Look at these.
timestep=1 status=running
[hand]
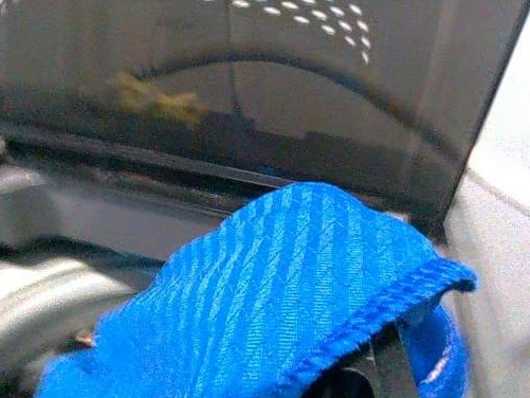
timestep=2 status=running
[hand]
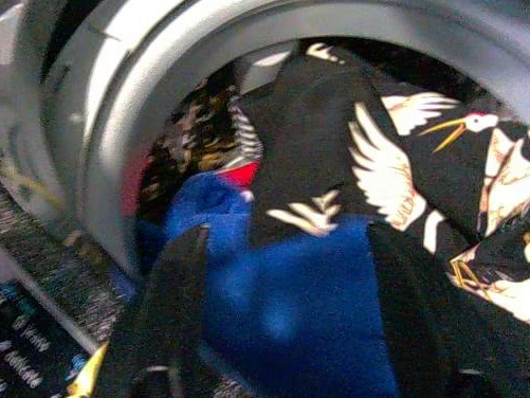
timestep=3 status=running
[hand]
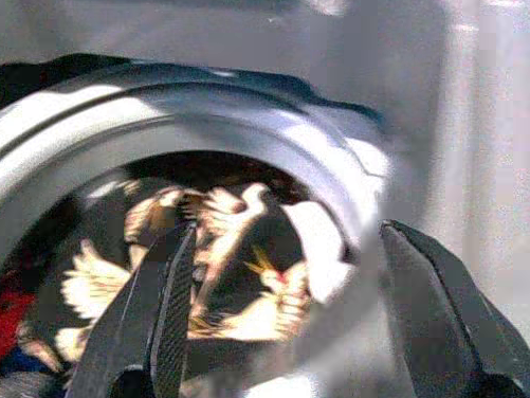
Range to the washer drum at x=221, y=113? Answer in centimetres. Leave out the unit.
44.3
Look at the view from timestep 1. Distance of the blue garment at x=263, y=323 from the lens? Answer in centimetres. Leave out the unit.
7.1
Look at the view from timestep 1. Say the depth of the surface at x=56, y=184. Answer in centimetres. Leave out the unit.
33.9
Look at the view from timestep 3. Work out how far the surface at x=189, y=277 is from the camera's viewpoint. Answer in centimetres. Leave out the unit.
9.6
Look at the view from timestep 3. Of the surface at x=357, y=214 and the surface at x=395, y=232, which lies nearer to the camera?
surface at x=395, y=232
